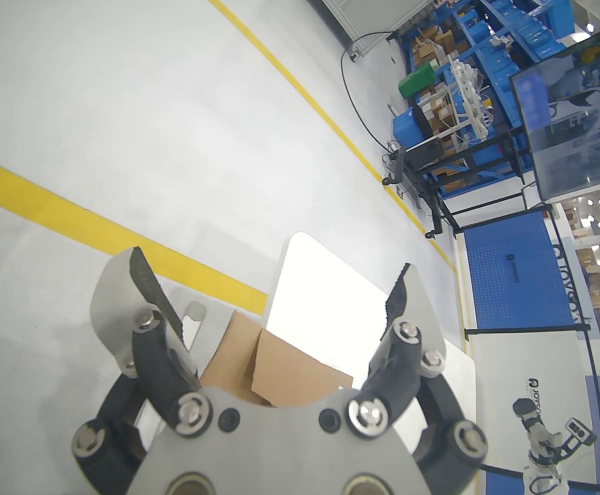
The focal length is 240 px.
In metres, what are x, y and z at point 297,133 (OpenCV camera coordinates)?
(-0.019, -0.719, 1.501)

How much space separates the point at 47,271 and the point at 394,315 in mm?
857

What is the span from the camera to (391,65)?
145.29 inches

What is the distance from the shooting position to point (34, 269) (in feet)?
1.76

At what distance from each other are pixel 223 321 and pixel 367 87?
9.571ft

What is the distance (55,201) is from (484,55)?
13.749 feet

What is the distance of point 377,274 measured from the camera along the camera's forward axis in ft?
5.86

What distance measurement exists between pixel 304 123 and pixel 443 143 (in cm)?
197.9

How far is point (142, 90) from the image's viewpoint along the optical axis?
2.824 feet

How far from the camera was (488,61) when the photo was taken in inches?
105.78

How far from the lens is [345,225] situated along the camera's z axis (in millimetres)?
1639

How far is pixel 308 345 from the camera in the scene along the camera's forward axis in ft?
1.02

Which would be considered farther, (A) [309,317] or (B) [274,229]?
(B) [274,229]

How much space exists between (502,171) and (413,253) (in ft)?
5.08

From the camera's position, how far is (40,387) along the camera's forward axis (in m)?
0.48

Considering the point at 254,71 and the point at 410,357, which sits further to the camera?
the point at 254,71

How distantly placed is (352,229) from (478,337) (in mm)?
2543

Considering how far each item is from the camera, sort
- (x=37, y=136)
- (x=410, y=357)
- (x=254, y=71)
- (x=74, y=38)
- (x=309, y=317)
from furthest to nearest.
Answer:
1. (x=254, y=71)
2. (x=74, y=38)
3. (x=37, y=136)
4. (x=309, y=317)
5. (x=410, y=357)

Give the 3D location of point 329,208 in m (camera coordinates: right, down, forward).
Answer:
(0.186, -0.249, 1.550)

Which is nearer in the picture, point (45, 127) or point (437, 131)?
point (45, 127)

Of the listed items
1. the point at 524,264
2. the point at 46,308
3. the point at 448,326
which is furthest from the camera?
the point at 524,264

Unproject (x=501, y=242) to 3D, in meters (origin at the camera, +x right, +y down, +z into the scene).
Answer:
(2.728, -0.072, 3.256)

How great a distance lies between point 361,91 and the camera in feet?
8.14
